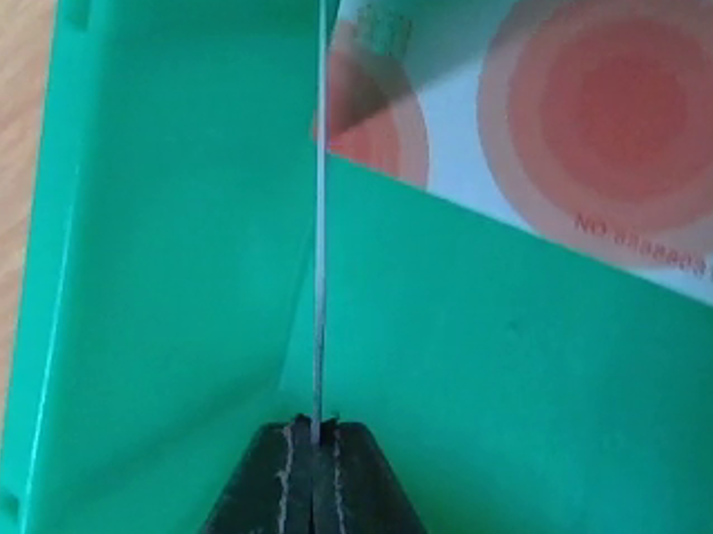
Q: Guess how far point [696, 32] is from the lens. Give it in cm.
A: 14 centimetres.
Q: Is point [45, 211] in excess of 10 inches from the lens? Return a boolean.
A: False
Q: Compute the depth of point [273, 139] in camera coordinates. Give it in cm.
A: 17 centimetres.
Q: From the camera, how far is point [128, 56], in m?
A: 0.12 metres.
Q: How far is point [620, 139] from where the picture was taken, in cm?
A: 15 centimetres.
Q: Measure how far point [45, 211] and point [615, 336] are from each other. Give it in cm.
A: 11 centimetres.
